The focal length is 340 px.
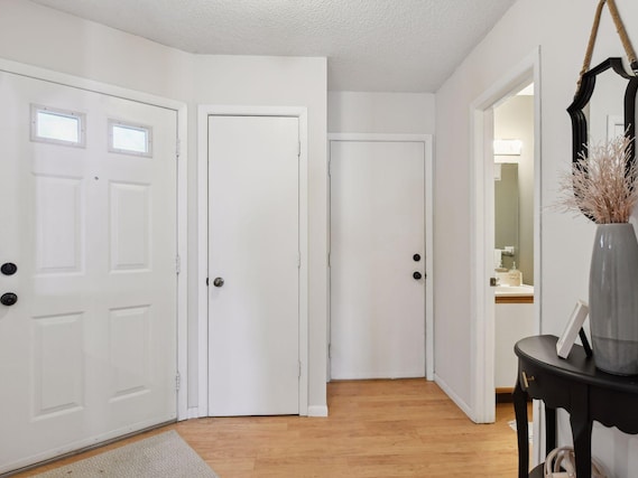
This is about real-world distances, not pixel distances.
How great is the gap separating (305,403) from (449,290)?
1383 mm

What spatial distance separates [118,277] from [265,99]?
1504mm

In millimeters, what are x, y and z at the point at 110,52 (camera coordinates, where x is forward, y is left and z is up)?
(2084, 1262, 1134)

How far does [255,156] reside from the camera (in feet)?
7.76

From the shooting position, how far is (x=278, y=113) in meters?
2.37

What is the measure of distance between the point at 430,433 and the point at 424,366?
0.88 metres

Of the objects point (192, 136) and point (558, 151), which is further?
point (192, 136)

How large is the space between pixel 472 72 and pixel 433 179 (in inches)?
36.1

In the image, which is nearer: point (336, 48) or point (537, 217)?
point (537, 217)

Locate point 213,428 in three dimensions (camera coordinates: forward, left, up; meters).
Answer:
(2.22, 0.68, -1.23)

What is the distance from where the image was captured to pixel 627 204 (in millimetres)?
1078

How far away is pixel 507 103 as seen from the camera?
296cm

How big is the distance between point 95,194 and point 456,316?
8.38ft

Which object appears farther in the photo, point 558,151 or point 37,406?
point 37,406

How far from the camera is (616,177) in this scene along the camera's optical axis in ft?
3.54

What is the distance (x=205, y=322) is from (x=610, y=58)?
246cm

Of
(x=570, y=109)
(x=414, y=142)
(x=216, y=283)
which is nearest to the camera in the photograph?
(x=570, y=109)

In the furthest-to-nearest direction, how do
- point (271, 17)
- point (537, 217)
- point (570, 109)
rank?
1. point (271, 17)
2. point (537, 217)
3. point (570, 109)

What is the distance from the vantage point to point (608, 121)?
1.24 metres

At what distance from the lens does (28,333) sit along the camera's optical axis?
6.03 feet

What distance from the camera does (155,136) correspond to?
223 centimetres

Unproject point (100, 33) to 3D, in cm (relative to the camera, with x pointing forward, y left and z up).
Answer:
(205, 130, 123)

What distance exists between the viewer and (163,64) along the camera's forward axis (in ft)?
7.43
